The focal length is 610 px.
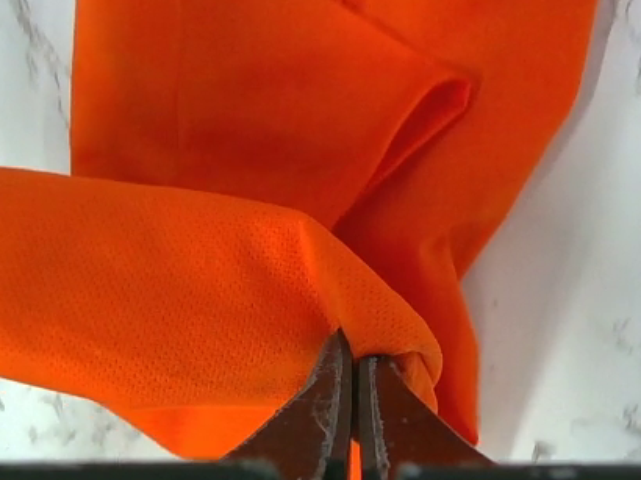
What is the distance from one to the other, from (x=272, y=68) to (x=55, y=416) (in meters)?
0.226

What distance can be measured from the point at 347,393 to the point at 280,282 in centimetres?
5.3

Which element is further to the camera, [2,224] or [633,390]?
[633,390]

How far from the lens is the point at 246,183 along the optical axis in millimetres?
264

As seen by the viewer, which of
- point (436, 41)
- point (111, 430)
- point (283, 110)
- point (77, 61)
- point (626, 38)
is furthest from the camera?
point (111, 430)

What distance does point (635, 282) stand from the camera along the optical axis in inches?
8.19

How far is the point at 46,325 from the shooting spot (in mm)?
153

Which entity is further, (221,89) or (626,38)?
(221,89)

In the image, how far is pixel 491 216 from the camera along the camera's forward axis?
0.225 metres

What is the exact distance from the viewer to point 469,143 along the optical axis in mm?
225

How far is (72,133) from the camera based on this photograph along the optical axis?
30.7cm

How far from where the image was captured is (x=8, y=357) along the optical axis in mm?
154

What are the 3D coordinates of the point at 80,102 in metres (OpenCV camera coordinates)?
(-0.114, -0.065, 0.303)

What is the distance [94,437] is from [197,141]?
0.172 metres

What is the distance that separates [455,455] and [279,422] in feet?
0.093

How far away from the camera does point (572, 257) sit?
21.7 centimetres

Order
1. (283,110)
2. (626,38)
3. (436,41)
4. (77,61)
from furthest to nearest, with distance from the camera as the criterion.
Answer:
(77,61)
(283,110)
(436,41)
(626,38)

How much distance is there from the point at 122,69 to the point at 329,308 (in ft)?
0.631

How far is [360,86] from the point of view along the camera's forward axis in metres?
0.241

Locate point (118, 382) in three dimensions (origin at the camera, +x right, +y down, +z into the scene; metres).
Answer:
(-0.049, 0.035, 0.152)

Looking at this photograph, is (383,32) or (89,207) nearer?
(89,207)

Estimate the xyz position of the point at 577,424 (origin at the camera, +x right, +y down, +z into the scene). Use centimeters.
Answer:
(9.6, 6.9, 21.9)
